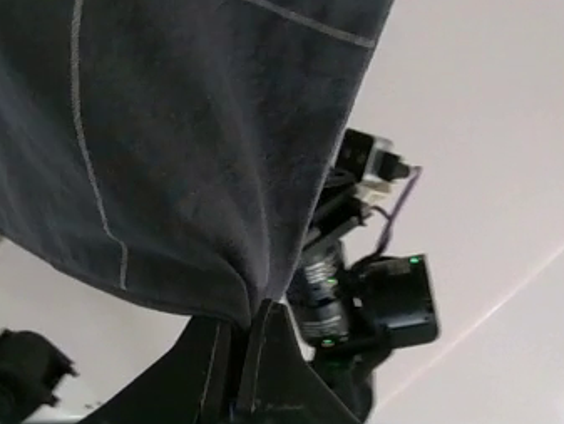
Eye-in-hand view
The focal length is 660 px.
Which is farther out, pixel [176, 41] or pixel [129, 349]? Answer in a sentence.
The farther one is pixel [129, 349].
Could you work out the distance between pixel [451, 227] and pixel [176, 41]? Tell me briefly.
About 31.6 inches.
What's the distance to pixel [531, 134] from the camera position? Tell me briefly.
Looks like 34.4 inches.
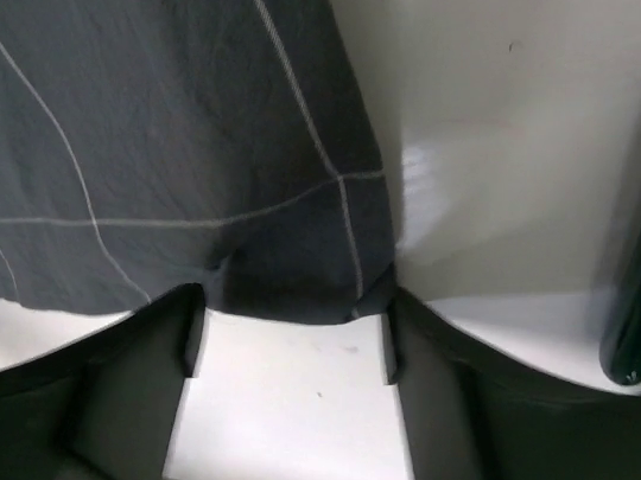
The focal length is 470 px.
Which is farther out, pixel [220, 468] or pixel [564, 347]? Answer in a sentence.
The farther one is pixel [220, 468].
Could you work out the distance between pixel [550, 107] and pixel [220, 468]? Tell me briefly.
About 13.7 inches.
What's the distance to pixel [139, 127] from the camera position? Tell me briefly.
Looks like 5.0 inches.
